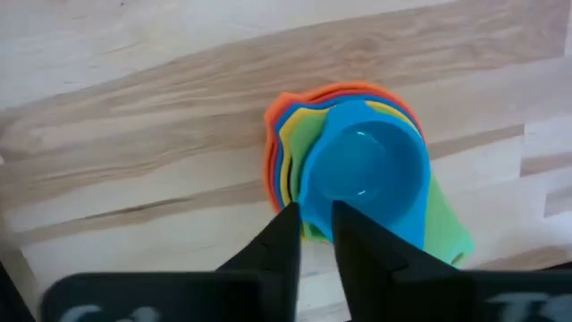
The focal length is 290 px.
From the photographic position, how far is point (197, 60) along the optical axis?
0.576 ft

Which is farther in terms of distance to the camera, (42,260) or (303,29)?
(42,260)

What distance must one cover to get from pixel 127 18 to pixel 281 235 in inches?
6.31

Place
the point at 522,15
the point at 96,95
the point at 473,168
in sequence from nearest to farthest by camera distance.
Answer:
1. the point at 96,95
2. the point at 522,15
3. the point at 473,168

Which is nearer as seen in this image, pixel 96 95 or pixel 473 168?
pixel 96 95

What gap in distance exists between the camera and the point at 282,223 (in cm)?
8.5

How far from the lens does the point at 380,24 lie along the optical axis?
0.184 meters

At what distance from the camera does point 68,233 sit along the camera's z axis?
0.201m

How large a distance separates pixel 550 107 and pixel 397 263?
251 mm

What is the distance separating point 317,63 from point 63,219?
0.664ft

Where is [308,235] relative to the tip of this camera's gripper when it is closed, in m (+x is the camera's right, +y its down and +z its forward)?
(0.000, 0.017, 0.035)

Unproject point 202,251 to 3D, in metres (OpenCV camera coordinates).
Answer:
(-0.066, 0.068, 0.223)

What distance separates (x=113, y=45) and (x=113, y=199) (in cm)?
10.1

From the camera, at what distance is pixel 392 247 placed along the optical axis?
6.9cm

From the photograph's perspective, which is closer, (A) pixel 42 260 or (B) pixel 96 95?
(B) pixel 96 95

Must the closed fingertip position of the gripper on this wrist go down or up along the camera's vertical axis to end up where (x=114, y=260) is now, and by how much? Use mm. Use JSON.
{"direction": "down", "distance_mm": 53}

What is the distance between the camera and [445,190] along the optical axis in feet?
0.777

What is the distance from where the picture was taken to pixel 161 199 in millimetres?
203

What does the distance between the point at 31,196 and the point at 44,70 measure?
0.275ft

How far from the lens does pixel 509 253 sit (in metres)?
0.269

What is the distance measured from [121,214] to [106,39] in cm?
11.4

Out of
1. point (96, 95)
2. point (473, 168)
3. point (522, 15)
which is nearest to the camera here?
point (96, 95)

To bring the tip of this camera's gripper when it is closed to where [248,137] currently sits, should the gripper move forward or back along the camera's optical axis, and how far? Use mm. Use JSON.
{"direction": "forward", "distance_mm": 88}

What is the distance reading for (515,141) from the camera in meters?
0.230

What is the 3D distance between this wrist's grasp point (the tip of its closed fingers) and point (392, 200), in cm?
6.3

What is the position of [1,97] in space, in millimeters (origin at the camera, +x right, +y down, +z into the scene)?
(-166, -39, 166)

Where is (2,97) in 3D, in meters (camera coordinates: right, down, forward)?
(-0.166, -0.039, 0.166)
